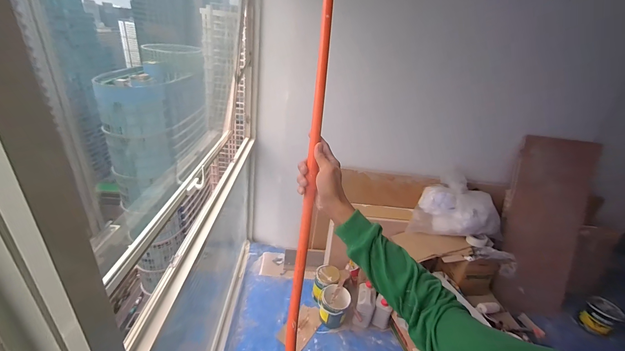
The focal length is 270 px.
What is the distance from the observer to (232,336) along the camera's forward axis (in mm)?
1584

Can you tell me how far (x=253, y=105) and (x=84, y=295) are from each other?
1571 millimetres

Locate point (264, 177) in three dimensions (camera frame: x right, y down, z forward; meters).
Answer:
(-0.367, 0.016, 2.045)

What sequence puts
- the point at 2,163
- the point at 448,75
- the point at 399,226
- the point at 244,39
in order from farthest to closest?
the point at 448,75 > the point at 399,226 > the point at 244,39 > the point at 2,163

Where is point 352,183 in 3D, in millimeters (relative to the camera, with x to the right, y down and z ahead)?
(279, 54, 1894)

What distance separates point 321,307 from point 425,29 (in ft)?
7.404

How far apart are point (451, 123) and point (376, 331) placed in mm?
1789

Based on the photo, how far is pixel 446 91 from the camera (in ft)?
7.718

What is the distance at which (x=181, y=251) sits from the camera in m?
0.860

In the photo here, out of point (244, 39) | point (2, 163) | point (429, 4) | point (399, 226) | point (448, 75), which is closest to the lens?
point (2, 163)

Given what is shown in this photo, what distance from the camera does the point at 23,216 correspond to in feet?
0.820

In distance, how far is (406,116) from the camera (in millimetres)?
2483

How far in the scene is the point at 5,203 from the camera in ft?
0.812

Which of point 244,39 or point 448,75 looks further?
point 448,75

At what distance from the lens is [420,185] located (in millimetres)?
1885

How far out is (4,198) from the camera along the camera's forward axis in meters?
0.245

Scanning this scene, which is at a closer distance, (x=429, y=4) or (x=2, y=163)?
(x=2, y=163)

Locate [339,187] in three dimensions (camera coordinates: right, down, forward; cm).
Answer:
(4.8, 2.1, 48.1)

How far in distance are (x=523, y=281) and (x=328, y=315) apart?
1.587 m

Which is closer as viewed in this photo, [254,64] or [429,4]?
[254,64]

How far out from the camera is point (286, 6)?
156.3cm

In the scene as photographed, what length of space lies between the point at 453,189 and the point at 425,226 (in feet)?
1.030

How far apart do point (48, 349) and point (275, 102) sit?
1650 millimetres
